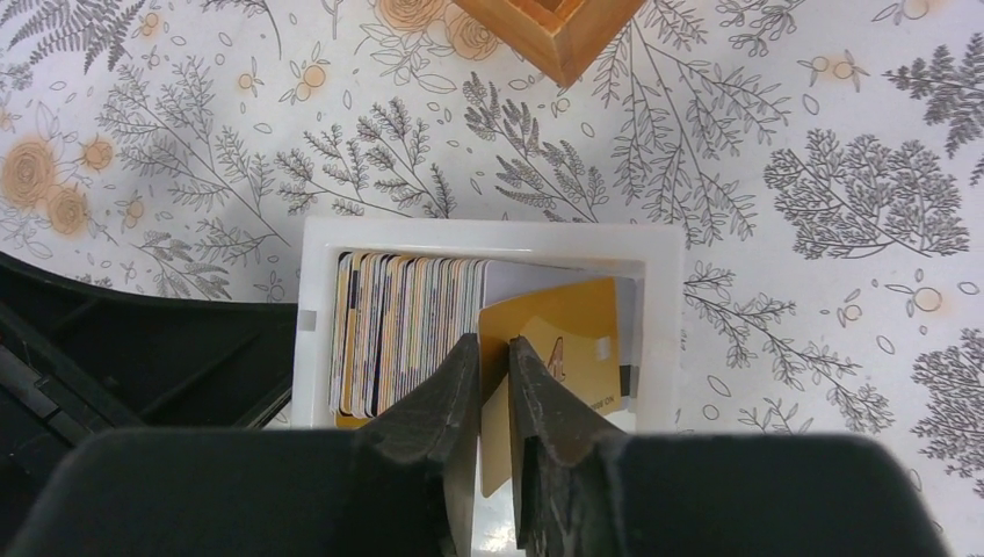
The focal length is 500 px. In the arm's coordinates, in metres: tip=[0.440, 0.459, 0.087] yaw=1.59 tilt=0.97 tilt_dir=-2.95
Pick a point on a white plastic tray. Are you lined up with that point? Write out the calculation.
White plastic tray: at (623, 250)
Spot straight below the gripper: (538, 336)
Error right in the picture ≈ 0.039 m
Error up in the picture ≈ 0.027 m
Picture right, in the arm's axes = (cos(yaw), sin(yaw)) = (cos(1.59), sin(1.59)) = (-0.019, 1.000)
Picture up, in the arm's axes = (-sin(yaw), cos(yaw)) = (-1.000, -0.019)
Move = error right × picture right + error up × picture up = 0.039 × (-0.019, 1.000) + 0.027 × (-1.000, -0.019) = (-0.028, 0.038) m
Goal = tip + move = (0.440, 0.459) + (-0.028, 0.038) = (0.412, 0.497) m
Distance to move = √((-0.028)² + 0.038²) = 0.047 m
Lined up (within 0.02 m)? 0.047 ≥ 0.02, so no
